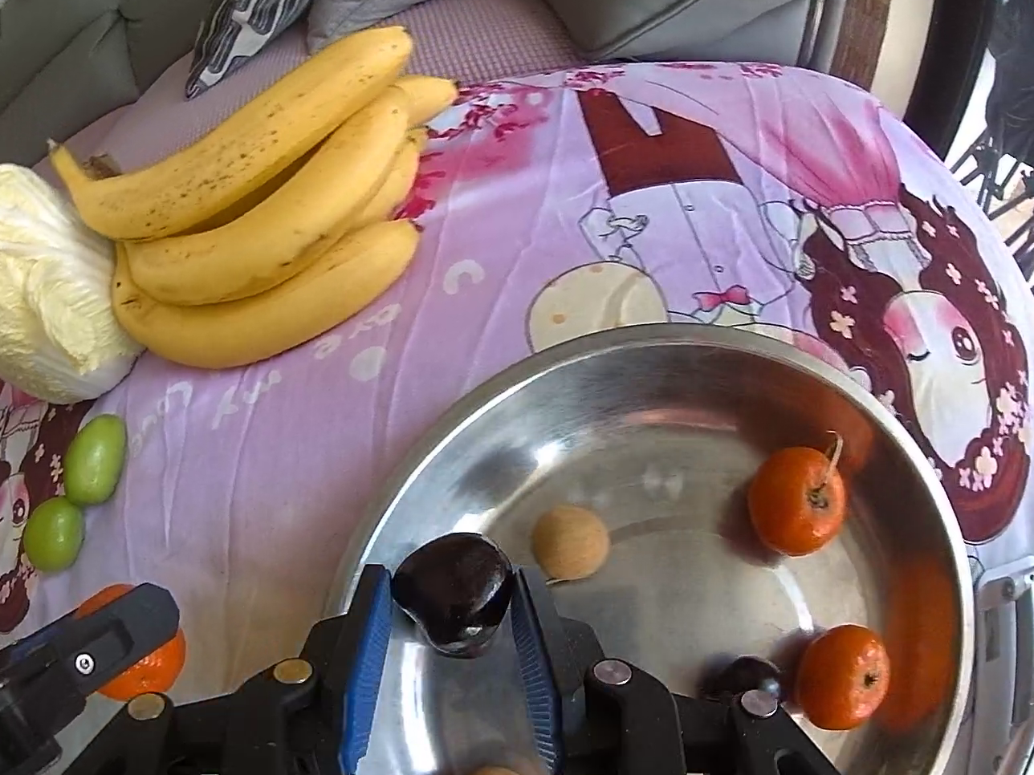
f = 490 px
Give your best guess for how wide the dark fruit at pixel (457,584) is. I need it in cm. about 2.8 cm
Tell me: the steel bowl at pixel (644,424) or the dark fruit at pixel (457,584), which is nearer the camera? the dark fruit
